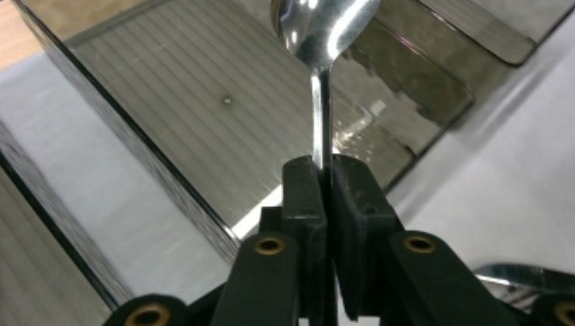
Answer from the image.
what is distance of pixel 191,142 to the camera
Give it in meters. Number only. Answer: 0.256
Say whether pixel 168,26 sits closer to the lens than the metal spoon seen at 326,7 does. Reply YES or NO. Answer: NO
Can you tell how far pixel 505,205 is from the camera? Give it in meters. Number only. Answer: 0.259
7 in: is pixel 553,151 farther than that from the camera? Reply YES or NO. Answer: YES
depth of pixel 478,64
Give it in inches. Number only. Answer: 9.0
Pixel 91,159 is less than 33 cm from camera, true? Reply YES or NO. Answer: YES
